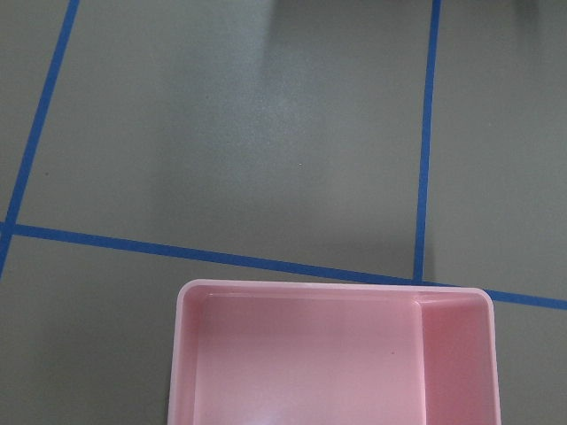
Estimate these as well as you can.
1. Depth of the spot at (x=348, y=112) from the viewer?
about 45.3 cm
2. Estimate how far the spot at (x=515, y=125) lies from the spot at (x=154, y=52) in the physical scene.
about 41.7 cm
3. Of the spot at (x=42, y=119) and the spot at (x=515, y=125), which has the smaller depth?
the spot at (x=42, y=119)
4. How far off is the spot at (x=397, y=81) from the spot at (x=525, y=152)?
about 17.1 cm
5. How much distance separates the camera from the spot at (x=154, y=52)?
about 43.5 cm
